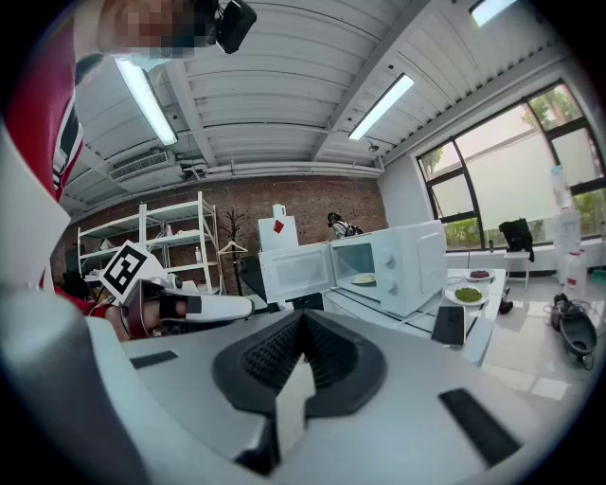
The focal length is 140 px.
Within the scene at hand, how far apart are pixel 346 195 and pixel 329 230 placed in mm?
834

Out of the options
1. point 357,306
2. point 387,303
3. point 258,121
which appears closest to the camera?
point 387,303

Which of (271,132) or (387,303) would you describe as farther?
(271,132)

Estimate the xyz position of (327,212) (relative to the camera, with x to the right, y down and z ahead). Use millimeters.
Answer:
(455, -439, 2595)

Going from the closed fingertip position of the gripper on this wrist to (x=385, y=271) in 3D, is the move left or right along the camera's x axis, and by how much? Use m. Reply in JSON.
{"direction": "right", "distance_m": 0.228}

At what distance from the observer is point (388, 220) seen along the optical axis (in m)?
2.873

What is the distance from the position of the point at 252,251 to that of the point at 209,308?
2173 mm

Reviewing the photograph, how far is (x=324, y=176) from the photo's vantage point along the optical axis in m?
2.702

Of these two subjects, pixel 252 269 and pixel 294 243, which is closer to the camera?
pixel 252 269

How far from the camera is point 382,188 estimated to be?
2895mm

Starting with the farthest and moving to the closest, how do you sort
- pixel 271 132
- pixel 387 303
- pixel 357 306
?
pixel 271 132 > pixel 357 306 > pixel 387 303

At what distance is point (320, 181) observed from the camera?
266.2cm

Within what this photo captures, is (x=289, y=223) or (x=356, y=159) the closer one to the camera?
(x=289, y=223)

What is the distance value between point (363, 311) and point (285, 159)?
268.9 cm

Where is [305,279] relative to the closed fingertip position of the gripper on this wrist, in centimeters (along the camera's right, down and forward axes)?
(2.1, 14.5, 53.2)

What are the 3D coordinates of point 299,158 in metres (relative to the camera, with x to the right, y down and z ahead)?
(-0.051, -1.483, 2.538)

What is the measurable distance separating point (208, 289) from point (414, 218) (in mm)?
3431

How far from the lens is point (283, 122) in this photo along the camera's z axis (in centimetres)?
165.2

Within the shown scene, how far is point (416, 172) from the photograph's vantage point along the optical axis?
207.9cm

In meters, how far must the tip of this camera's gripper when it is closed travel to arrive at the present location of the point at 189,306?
0.119

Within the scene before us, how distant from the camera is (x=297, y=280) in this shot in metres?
0.630

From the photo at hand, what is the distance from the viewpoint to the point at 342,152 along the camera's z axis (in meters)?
2.492

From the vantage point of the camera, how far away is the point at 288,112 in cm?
148.7

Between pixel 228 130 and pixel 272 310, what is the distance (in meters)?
2.240

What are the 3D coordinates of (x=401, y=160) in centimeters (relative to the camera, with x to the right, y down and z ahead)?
(194.7, -150.0, 230.7)

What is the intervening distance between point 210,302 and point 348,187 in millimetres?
3080

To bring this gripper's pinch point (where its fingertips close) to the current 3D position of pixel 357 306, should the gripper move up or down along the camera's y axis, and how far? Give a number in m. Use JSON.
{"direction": "down", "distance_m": 0.196}
